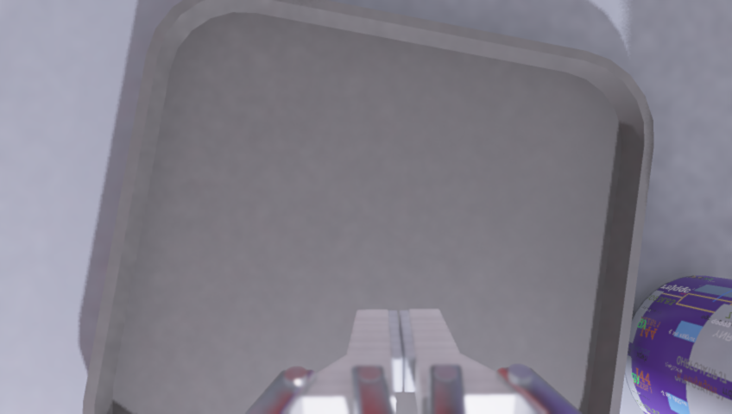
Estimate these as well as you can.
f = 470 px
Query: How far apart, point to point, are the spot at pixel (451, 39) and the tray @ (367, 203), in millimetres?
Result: ~79 millimetres
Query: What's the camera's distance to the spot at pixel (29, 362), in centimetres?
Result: Somewhere near 19.4 centimetres.
